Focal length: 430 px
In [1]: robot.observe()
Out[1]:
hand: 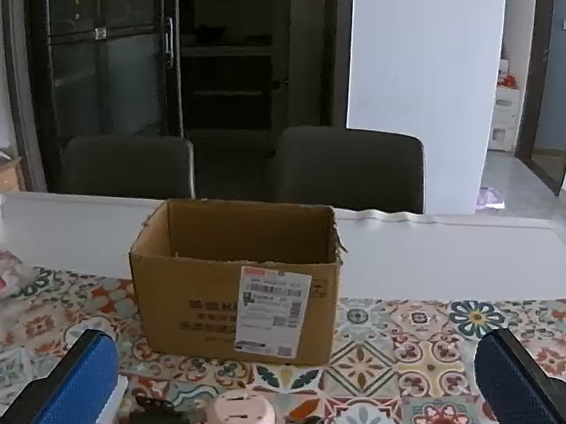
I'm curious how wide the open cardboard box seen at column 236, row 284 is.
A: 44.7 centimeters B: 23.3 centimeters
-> B: 23.3 centimeters
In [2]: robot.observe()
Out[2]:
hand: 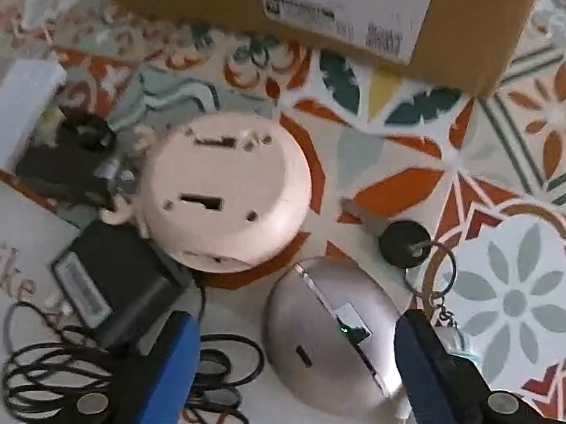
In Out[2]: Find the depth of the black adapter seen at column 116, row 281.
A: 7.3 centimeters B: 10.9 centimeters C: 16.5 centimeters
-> C: 16.5 centimeters
